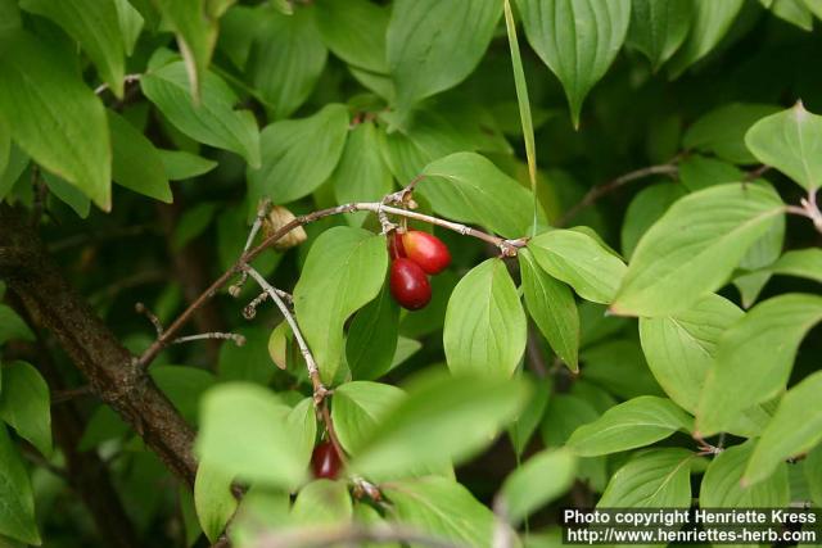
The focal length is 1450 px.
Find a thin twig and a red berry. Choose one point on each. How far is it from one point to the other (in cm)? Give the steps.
Thin twig: pixel (303, 221), depth ≈ 54.0 cm
Red berry: pixel (410, 284), depth ≈ 52.5 cm
Gap across the image ≈ 4.6 cm
Depth gap = 54.0 - 52.5 = 1.5 cm
Distance = √(gap across the image² + depth gap²) = √(4.6² + 1.5²) = 4.8 cm
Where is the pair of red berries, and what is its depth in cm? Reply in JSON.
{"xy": [415, 266], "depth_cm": 52.8}
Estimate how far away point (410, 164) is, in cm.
64.8
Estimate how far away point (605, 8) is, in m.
0.597
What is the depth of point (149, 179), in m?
0.560
